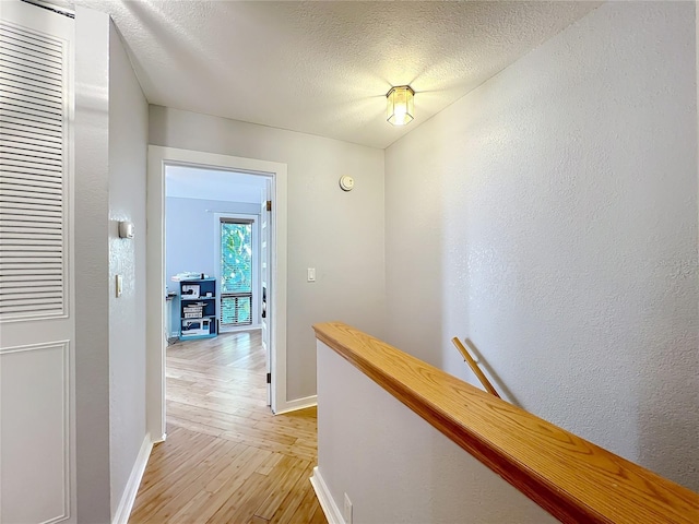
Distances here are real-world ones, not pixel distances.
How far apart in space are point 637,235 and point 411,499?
4.30 ft

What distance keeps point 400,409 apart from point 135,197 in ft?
6.14

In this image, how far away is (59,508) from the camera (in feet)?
3.99

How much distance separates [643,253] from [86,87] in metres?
2.43

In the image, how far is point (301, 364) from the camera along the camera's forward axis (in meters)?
2.57

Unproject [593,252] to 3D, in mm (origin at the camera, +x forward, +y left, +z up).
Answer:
(1319, -1100, 42)

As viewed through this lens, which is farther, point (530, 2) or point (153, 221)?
point (153, 221)

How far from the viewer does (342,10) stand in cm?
132

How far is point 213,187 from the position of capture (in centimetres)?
447

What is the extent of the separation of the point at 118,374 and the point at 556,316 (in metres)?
2.17

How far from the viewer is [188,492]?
1.64 meters

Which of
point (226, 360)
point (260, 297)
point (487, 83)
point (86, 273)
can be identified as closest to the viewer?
point (86, 273)

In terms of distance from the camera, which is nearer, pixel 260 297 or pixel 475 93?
pixel 475 93

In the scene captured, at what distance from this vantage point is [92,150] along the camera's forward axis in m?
1.27

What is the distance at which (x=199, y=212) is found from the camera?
5.16 metres

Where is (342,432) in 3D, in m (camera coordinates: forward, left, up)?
(1.34, 0.03, -0.78)

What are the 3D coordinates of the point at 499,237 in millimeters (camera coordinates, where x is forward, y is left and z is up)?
(1758, -902, 148)

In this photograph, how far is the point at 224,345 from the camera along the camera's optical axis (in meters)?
4.49

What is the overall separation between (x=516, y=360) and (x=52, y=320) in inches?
88.2

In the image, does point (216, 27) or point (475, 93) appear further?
point (475, 93)

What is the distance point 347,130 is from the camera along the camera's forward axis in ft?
8.25

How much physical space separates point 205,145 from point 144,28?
2.78 ft

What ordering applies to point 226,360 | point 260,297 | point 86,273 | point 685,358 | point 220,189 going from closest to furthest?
point 685,358 < point 86,273 < point 226,360 < point 220,189 < point 260,297
